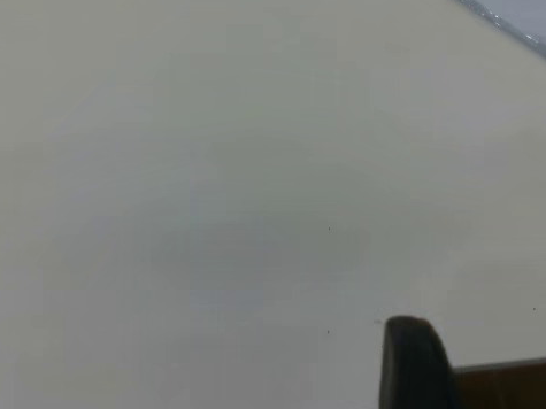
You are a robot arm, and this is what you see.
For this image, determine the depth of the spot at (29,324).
About 47.7cm.
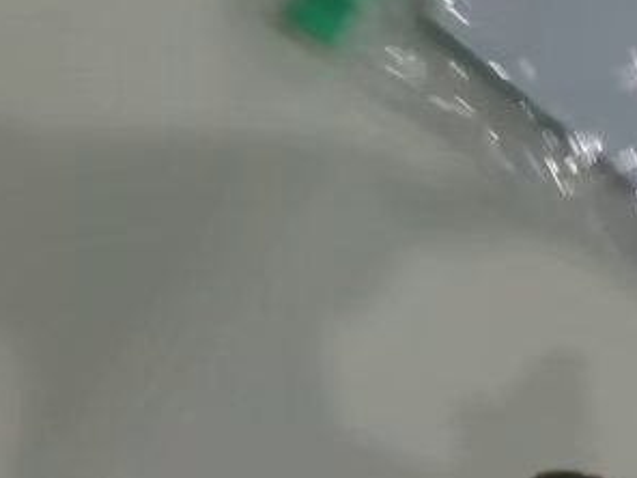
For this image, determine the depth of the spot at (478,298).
About 23.7cm.
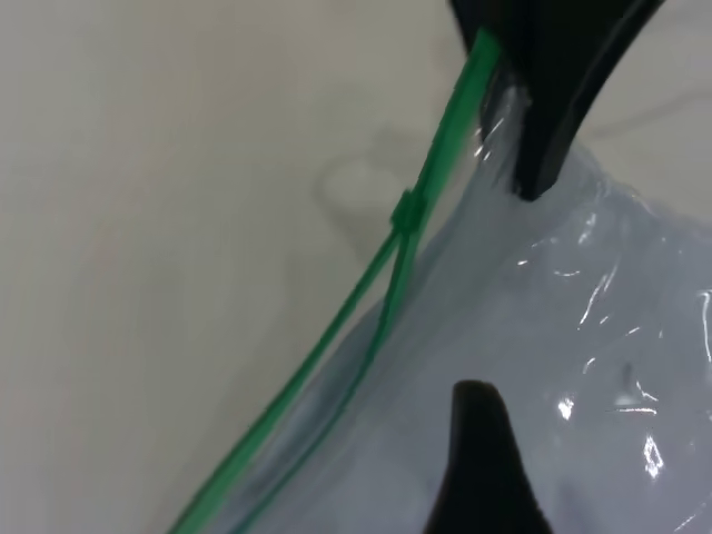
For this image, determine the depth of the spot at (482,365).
About 32.4cm.
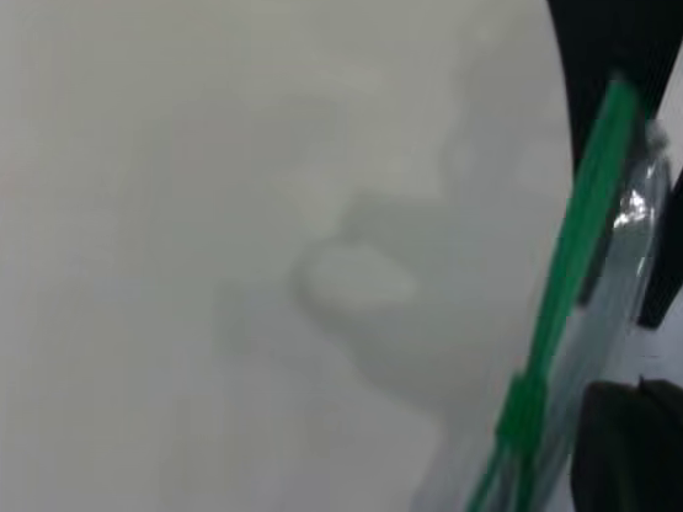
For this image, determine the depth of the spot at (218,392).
About 27.7cm.
